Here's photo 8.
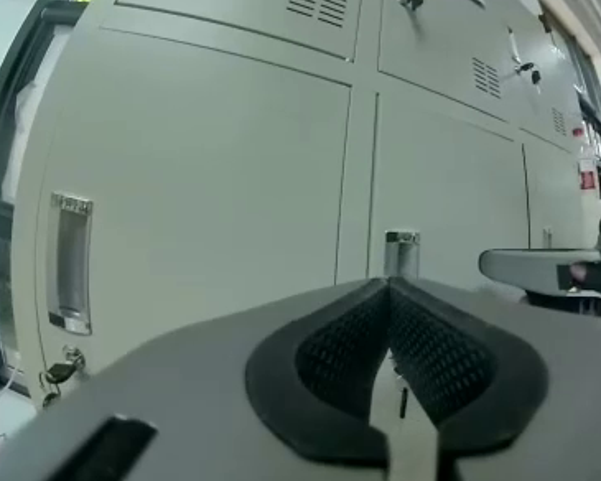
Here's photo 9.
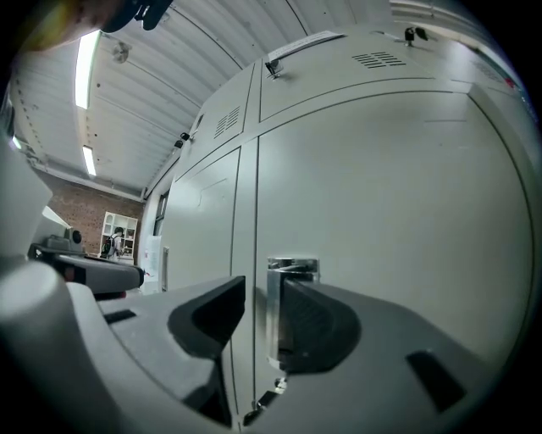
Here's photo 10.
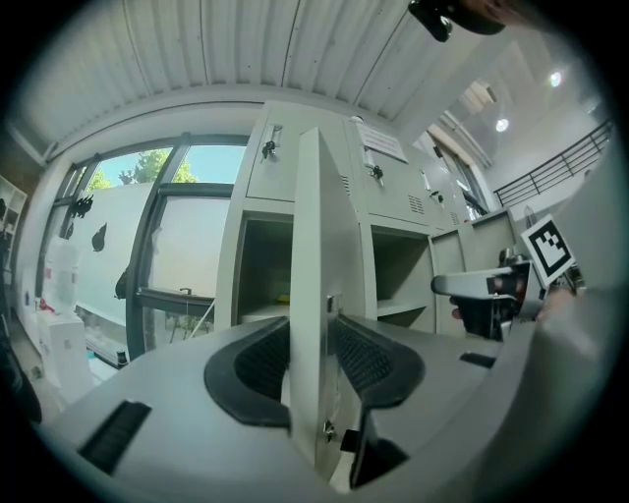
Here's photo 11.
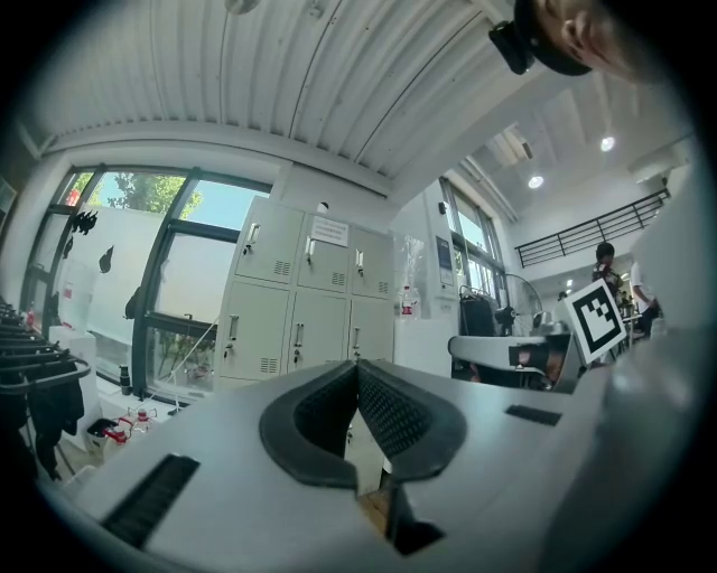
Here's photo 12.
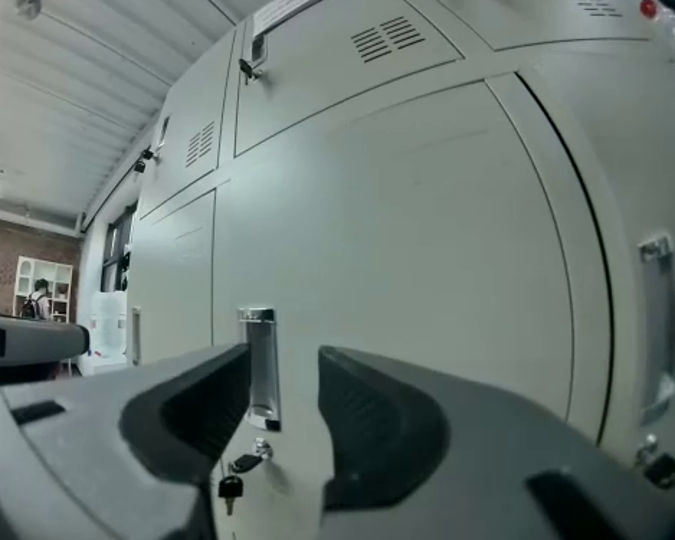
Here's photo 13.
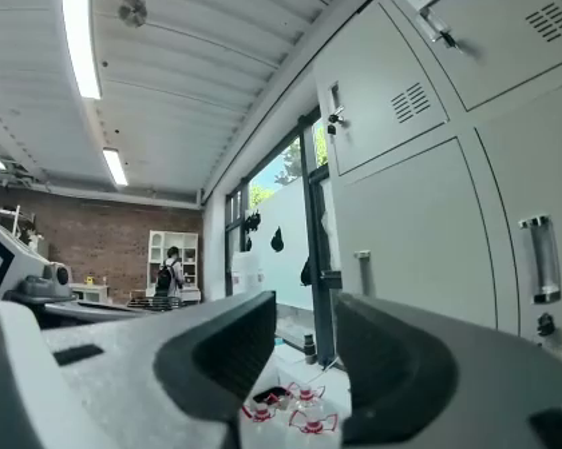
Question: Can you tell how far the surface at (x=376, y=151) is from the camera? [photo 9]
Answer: 7.4 cm

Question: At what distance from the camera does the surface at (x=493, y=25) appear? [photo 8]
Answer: 25.5 cm

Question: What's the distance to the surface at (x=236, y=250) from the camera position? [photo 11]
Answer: 68.6 cm

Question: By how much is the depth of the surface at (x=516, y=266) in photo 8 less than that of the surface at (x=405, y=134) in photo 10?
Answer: 102.2 cm

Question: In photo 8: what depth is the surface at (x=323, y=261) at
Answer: 22.7 cm

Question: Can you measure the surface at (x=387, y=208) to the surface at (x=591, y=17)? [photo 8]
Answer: 613.4 cm

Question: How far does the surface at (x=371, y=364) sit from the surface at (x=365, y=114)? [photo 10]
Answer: 184.4 cm

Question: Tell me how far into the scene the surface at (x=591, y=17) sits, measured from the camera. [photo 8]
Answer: 112.2 cm

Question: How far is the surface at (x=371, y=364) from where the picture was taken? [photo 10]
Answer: 5.9 cm

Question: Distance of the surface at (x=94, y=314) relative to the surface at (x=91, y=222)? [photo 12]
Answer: 286.2 cm

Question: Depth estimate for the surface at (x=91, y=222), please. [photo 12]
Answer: 207.1 cm

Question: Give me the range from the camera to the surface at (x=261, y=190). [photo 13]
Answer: 266.5 cm

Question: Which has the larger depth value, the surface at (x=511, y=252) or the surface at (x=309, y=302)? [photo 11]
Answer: The surface at (x=511, y=252)

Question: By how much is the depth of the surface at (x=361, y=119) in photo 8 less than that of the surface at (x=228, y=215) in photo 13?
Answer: 362.5 cm

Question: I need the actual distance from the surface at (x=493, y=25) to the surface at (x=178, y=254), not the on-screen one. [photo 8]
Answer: 60.8 cm

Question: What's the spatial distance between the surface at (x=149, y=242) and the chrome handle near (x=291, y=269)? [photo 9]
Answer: 166.2 cm

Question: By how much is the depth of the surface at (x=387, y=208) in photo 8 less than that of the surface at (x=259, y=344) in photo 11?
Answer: 41.6 cm

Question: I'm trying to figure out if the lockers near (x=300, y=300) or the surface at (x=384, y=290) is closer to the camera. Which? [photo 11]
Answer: The lockers near (x=300, y=300)

